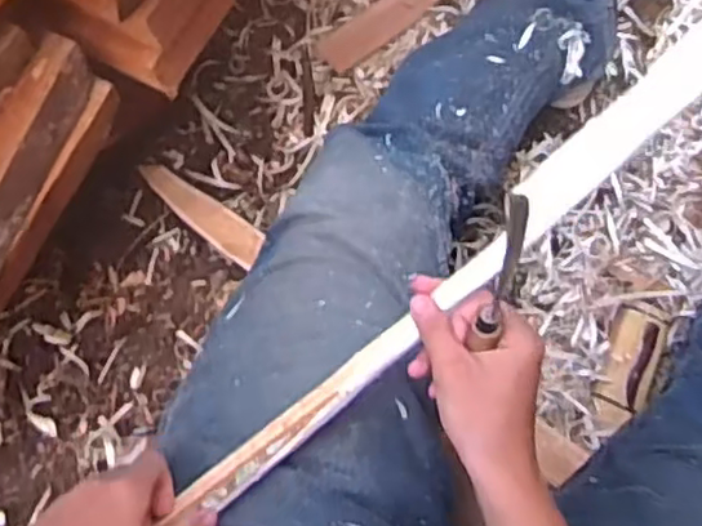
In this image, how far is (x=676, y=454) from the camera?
68.2 cm

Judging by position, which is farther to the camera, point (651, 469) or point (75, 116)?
point (651, 469)

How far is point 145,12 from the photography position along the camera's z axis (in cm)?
57.7

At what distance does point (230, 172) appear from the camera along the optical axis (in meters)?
0.877

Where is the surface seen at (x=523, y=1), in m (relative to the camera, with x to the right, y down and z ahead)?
(0.168, -0.257, 0.803)

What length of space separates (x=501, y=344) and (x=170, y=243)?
431 millimetres

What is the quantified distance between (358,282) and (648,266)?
448mm

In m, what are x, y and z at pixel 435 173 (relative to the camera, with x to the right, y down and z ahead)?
(0.068, -0.073, 0.666)

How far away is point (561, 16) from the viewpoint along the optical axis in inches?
32.23

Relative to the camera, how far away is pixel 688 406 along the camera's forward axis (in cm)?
73.2

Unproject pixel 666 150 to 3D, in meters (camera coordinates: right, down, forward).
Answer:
(0.362, -0.131, 0.950)

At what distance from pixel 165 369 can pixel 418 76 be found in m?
0.377

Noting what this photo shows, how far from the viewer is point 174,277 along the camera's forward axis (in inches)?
33.48

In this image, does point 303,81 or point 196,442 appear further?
point 303,81

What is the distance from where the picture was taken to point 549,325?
0.884 meters

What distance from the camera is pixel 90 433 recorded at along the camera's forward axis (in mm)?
803

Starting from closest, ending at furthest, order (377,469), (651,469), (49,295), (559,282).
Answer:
(377,469) → (651,469) → (49,295) → (559,282)

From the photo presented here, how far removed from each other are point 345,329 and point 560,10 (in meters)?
0.422

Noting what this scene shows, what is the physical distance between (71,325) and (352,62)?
1.324 ft

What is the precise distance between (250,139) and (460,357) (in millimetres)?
449

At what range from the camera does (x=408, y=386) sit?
2.021ft

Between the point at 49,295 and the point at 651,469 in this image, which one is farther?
the point at 49,295

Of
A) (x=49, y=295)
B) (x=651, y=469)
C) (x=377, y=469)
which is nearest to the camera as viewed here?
(x=377, y=469)
